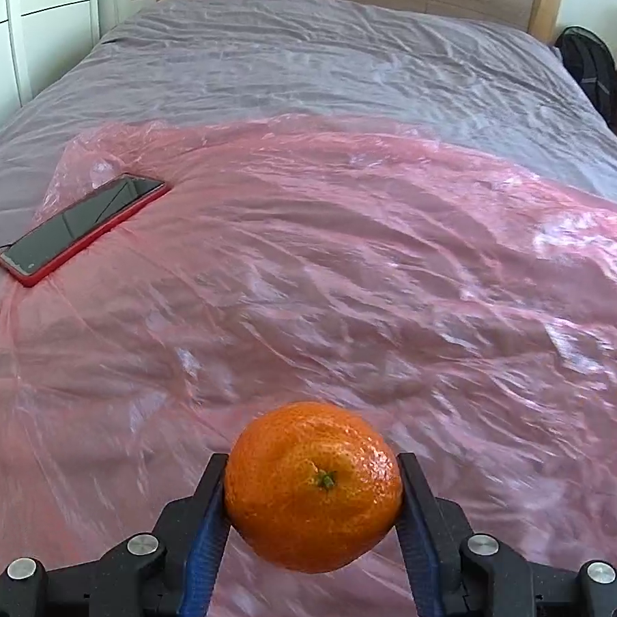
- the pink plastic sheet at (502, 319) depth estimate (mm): 249
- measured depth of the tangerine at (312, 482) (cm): 8.5
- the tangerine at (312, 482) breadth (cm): 4.1
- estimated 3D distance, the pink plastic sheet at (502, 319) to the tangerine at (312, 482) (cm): 21.1
